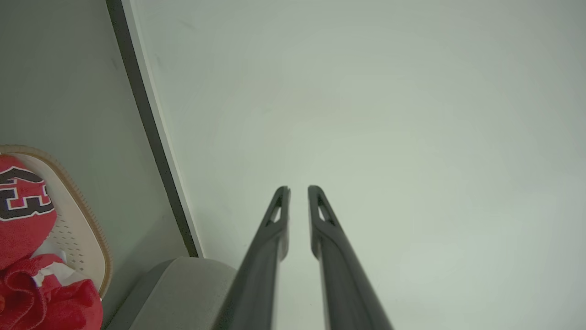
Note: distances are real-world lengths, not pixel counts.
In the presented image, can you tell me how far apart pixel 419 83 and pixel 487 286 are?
936mm

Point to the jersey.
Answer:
(22, 229)

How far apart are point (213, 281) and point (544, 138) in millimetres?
1007

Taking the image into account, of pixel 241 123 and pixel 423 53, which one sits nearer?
pixel 423 53

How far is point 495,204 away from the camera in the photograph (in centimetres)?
70.8

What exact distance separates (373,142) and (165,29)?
61.8 centimetres

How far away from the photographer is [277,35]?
1.732 feet

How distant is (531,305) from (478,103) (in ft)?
3.580

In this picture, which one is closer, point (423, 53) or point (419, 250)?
point (423, 53)

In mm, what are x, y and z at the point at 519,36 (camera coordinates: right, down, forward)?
(521, -316, 485)

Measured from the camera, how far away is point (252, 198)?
777mm

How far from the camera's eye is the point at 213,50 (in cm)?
55.2

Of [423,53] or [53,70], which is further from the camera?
[423,53]

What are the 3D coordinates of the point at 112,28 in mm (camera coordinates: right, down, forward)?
(-449, -359, 527)

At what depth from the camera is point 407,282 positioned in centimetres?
94.1

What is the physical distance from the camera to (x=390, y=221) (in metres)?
0.786

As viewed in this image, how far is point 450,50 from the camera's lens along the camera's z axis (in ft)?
1.694

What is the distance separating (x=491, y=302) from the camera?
0.964m
